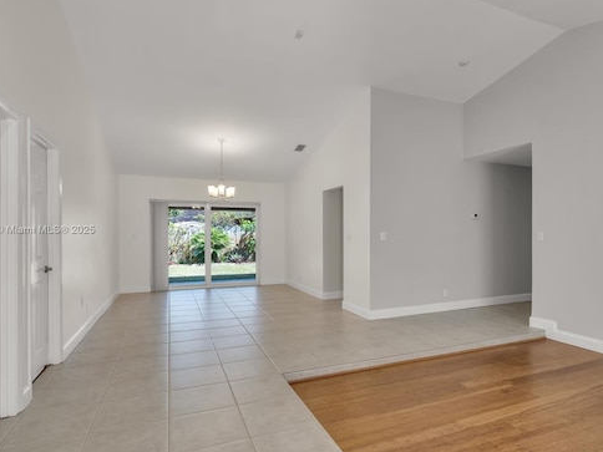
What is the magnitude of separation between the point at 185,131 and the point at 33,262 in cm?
345

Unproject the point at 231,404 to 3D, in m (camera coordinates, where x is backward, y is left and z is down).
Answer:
(-2.65, 0.49, 1.27)

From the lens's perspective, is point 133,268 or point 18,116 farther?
point 133,268

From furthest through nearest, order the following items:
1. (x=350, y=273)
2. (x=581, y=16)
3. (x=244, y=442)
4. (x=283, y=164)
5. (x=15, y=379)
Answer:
1. (x=283, y=164)
2. (x=350, y=273)
3. (x=581, y=16)
4. (x=15, y=379)
5. (x=244, y=442)

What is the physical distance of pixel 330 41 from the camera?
4043mm

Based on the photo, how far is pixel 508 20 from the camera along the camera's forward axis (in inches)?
151

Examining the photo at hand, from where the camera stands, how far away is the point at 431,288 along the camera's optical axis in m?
5.32

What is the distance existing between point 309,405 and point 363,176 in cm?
327

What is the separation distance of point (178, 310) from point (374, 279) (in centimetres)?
311

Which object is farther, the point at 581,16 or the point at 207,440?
the point at 581,16

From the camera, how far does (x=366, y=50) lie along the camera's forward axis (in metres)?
4.20

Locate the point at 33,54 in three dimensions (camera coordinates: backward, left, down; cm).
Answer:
(-297, 201, -130)

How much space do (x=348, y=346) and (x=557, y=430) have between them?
6.53 feet

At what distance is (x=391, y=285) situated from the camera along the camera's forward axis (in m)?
5.08

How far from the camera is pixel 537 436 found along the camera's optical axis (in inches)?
86.4

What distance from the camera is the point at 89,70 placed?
14.7 ft

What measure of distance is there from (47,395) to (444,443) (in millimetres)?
2857

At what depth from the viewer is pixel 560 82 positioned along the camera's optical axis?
411 cm

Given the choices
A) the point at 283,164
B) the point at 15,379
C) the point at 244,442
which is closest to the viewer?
the point at 244,442

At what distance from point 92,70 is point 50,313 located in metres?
2.78

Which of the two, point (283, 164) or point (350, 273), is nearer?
point (350, 273)

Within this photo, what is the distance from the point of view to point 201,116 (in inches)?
217

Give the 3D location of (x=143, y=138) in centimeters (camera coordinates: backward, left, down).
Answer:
(-621, 253, -141)
